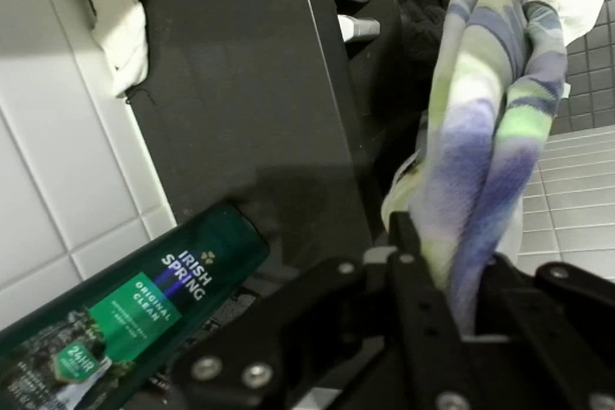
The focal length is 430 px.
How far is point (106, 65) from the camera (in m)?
0.382
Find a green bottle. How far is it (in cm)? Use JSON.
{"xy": [70, 361], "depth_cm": 26.7}
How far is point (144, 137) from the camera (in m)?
0.403
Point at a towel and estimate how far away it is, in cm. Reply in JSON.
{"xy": [497, 85], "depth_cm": 13.7}
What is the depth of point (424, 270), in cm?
12.1
